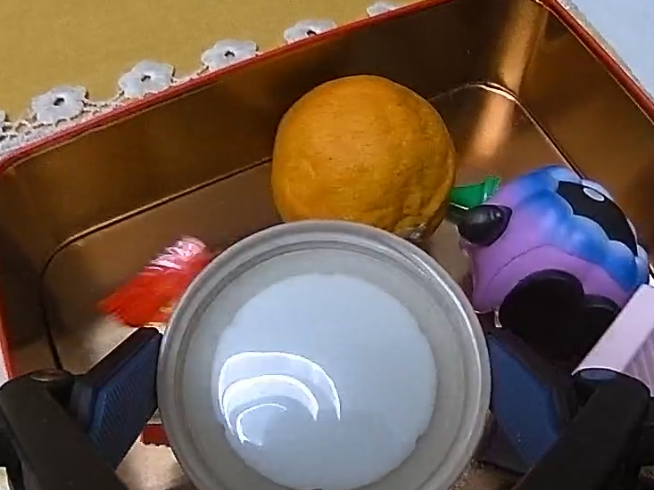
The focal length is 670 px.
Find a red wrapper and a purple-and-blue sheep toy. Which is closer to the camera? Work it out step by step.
Red wrapper: pixel (156, 290), depth ~ 19.7 cm
Purple-and-blue sheep toy: pixel (551, 250), depth ~ 15.4 cm
Comparison: 15.4 < 19.7
Closer to the camera: purple-and-blue sheep toy
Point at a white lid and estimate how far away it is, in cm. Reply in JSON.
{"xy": [324, 371], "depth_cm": 14.7}
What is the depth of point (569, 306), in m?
0.154
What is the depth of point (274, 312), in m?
0.154
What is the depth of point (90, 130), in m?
0.170
